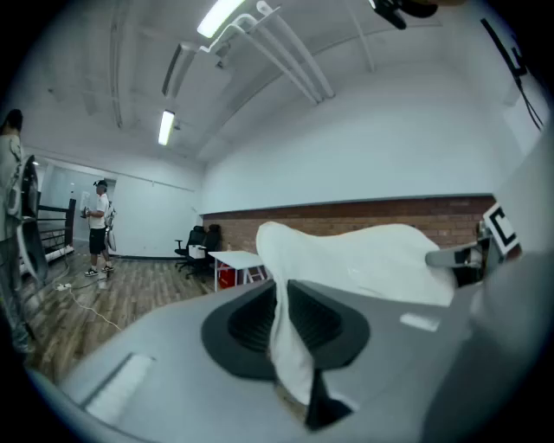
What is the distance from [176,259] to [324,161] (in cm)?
422.4

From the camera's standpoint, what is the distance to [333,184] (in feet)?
3.70

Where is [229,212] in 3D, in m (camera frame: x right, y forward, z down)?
(-0.988, 2.530, -0.112)

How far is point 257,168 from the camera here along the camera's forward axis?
1.91 m

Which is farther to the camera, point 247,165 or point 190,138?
point 190,138

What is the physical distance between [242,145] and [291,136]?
1.23 meters

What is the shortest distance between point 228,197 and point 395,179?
2.47 metres

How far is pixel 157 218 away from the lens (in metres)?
2.72

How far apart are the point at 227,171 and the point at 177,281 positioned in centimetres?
245.5

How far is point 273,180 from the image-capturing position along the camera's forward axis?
5.412ft

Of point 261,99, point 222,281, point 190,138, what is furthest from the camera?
point 190,138

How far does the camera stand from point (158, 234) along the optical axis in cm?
274.7

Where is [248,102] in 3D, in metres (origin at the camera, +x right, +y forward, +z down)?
(-0.509, 1.705, -1.914)

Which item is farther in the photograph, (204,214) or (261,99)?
(204,214)

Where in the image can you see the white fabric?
[290,346]

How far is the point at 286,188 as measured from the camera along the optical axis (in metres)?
1.49

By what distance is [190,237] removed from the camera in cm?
310.0

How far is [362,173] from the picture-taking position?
3.176 feet
